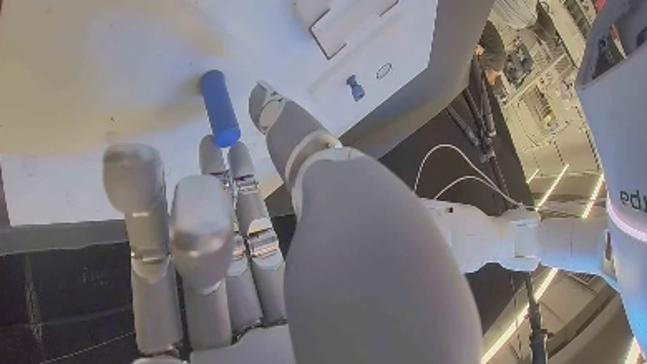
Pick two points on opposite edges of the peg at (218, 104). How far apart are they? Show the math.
True span: about 4.6 cm
Opposite edges: (209, 70), (230, 147)
Apparent span = sqrt((230 - 209)^2 + (147 - 70)^2) = 80 px
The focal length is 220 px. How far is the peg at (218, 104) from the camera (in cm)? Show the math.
Depth = focal length * true span / apparent span = 220 * 4.6 / 80 = 12.6 cm
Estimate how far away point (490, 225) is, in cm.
37.1
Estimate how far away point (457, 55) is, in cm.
33.2
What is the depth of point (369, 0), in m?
0.130
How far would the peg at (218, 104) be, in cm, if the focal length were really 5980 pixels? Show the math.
Depth = focal length * true span / apparent span = 5980 * 4.6 / 80 = 343.8 cm
